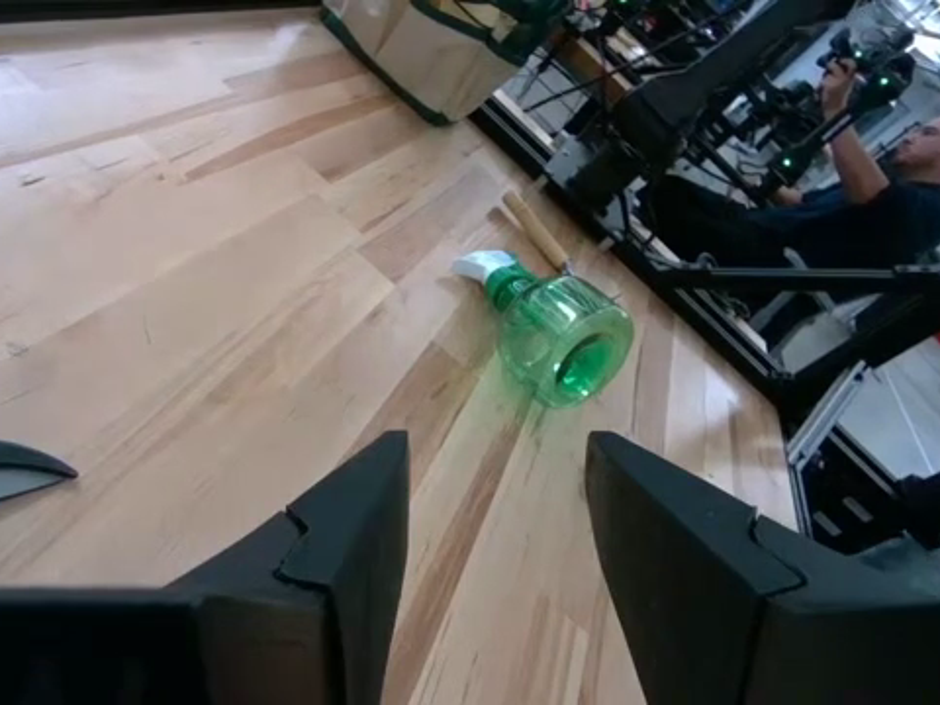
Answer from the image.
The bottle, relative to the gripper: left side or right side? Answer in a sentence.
In this image, the bottle sits on the gripper's right.

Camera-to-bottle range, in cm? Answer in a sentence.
The distance from the camera to the bottle is 42.3 cm.

